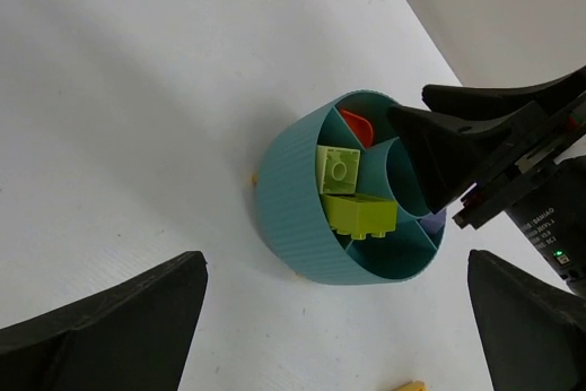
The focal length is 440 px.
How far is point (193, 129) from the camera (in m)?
0.336
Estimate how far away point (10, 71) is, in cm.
26.1
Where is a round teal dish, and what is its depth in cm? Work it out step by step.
Location: (298, 234)
Edge pixels: (308, 115), (373, 283)
Apparent span = sqrt((373 - 308)^2 + (283 - 115)^2) = 180 px
True span ≈ 12.8 cm
Distance from the camera = focal length * true span / apparent span = 440 * 12.8 / 180 = 31.3 cm
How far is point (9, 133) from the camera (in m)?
0.256
